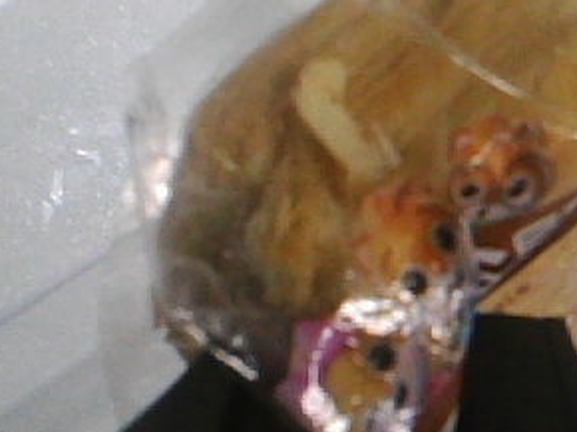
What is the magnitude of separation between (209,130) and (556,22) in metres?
0.047

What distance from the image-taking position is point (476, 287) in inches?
4.34

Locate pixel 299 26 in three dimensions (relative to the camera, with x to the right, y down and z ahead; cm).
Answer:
(0.1, -2.3, 12.0)

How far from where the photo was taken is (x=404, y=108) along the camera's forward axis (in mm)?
111

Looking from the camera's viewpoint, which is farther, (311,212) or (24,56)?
(24,56)

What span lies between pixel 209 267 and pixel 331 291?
0.049ft

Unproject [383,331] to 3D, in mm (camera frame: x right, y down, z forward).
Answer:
(9, 12, 98)

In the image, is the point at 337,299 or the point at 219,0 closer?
the point at 337,299

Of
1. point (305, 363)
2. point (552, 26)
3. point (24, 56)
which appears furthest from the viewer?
point (24, 56)

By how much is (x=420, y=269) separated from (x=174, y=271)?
28 mm

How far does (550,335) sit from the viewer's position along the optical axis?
0.107 metres

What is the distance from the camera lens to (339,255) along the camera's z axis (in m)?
0.100

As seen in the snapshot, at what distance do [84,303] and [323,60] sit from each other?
0.637 ft

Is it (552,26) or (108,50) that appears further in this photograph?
(108,50)

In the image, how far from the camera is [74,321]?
0.956ft

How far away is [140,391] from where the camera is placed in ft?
0.906

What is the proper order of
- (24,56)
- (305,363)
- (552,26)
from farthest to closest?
(24,56)
(552,26)
(305,363)

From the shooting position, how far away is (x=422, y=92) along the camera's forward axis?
0.367 ft

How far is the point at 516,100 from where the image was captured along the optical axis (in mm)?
113

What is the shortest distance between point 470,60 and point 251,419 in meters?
0.050

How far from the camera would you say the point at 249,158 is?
0.361 ft

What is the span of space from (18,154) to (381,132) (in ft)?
0.737

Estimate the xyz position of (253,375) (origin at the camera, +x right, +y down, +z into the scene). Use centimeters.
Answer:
(-0.3, 1.6, 9.9)
